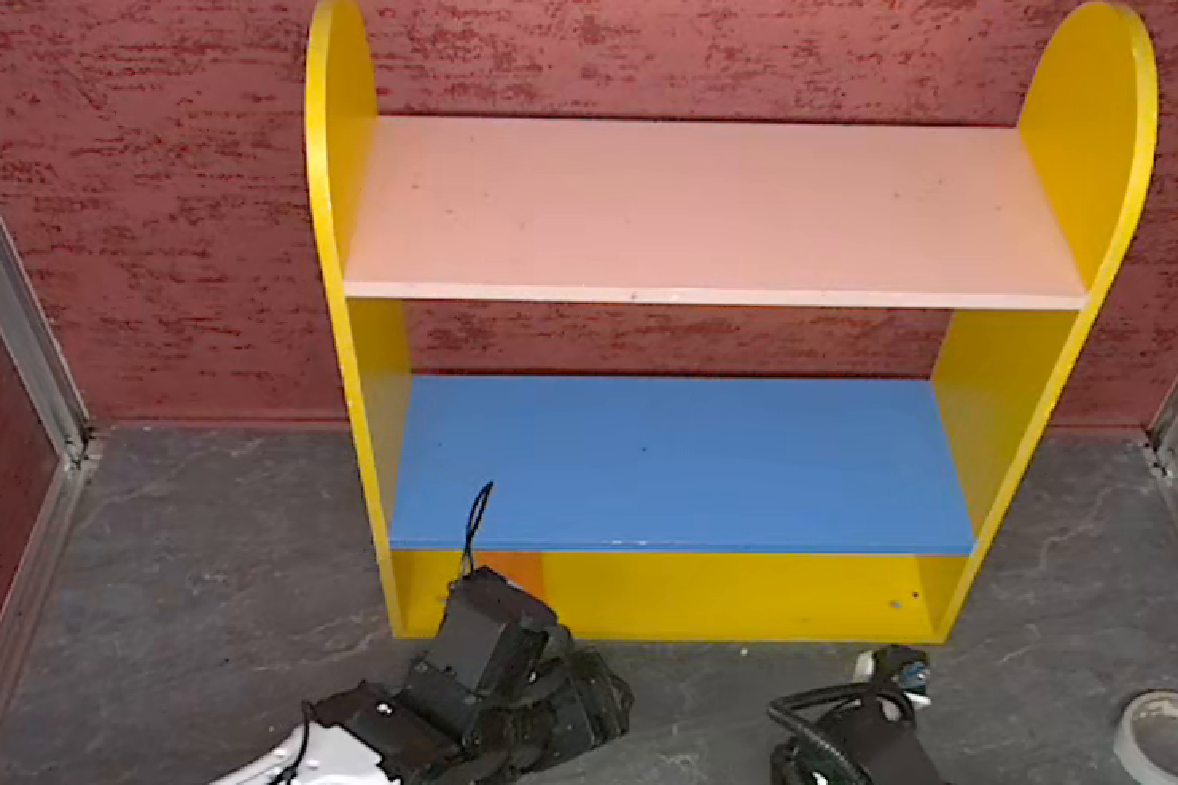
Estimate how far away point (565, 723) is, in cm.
77.8
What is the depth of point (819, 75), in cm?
95.5
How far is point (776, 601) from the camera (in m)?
1.086
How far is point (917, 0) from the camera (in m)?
0.910
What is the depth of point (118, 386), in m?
1.235
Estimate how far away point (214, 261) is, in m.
1.112
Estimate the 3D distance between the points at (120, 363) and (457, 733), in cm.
73.4
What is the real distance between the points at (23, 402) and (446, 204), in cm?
62.3
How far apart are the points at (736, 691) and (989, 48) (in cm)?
58.0
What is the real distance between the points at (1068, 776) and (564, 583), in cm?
47.5
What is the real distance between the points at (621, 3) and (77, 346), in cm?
65.6
